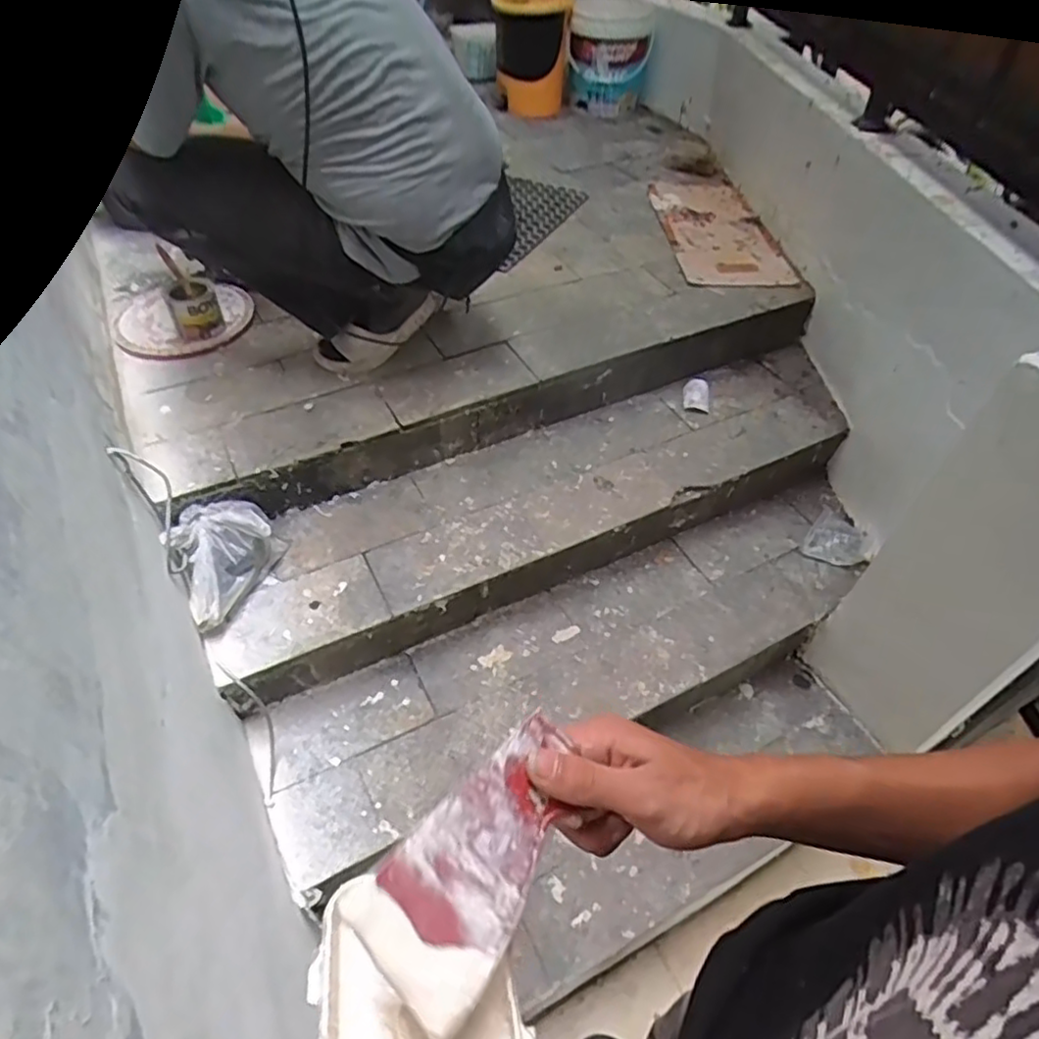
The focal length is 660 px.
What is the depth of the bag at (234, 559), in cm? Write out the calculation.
Edge pixels: (267, 518), (189, 607)
Physical size: about 19.8 cm
Apparent size = sqrt((267 - 189)^2 + (607 - 518)^2) = 118 px
Distance = focal length * physical size / apparent size = 660 * 19.8 / 118 = 110.7 cm
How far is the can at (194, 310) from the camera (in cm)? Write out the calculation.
Edge pixels: (189, 281), (208, 339)
Physical size: about 12.3 cm
Apparent size = sqrt((208 - 189)^2 + (339 - 281)^2) = 61 px
Distance = focal length * physical size / apparent size = 660 * 12.3 / 61 = 133.1 cm
